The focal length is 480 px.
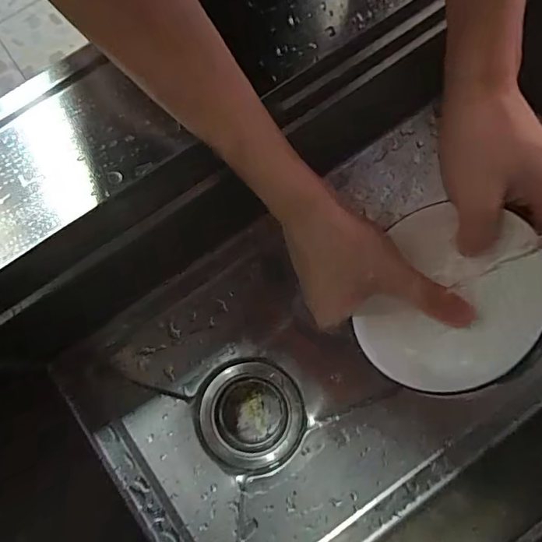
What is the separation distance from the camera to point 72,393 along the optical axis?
1.609 feet

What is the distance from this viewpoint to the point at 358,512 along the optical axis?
47.0 centimetres

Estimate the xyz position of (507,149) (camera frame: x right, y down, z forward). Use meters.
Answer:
(0.132, -0.068, 0.266)

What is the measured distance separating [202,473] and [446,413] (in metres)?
0.261

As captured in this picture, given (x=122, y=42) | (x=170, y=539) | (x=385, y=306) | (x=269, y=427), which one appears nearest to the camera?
(x=122, y=42)

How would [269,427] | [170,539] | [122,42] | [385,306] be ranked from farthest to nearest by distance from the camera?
[269,427] > [170,539] > [385,306] > [122,42]

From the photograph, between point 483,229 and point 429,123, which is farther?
point 429,123

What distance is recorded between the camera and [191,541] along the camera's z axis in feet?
1.544

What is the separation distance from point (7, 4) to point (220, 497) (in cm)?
142.6

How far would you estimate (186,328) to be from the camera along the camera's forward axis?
51.5cm

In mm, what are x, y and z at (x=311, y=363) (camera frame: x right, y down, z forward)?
(44, 100, 514)

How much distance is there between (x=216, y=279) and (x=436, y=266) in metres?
0.249

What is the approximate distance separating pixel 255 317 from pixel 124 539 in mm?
282

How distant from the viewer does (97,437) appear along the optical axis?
0.485 metres

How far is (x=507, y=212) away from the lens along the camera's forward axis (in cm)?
28.2

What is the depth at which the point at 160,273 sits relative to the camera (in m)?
0.518

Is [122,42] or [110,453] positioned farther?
[110,453]

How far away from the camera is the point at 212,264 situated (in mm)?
519

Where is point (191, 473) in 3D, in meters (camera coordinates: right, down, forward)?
(-0.082, 0.209, 0.490)

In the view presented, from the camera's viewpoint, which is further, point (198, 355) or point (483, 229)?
point (198, 355)

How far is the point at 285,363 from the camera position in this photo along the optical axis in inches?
20.22

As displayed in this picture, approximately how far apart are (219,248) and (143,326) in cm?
11.7

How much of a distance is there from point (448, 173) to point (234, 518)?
1.274ft
